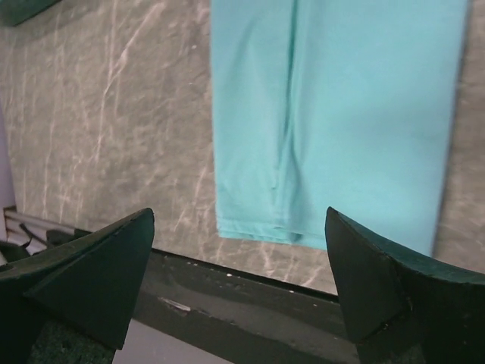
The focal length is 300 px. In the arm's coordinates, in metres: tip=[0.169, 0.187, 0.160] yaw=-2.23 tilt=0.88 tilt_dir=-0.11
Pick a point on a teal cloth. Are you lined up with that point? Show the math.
Teal cloth: pixel (334, 90)
Going straight down, the gripper lands at: (332, 178)
Offset right in the picture ≈ -0.001 m
Offset up in the picture ≈ 0.079 m
Picture right, in the arm's axes = (cos(yaw), sin(yaw)) = (cos(-2.23), sin(-2.23)) = (-0.612, -0.790)
Picture up, in the arm's axes = (-sin(yaw), cos(yaw)) = (0.790, -0.612)
Move = offset right × picture right + offset up × picture up = -0.001 × (-0.612, -0.790) + 0.079 × (0.790, -0.612) = (0.063, -0.048) m
Goal = tip + move = (0.169, 0.187) + (0.063, -0.048) = (0.232, 0.139) m
Distance to move = √(0.063² + (-0.048)²) = 0.079 m
Lined up (within 0.02 m)? 0.079 ≥ 0.02, so no
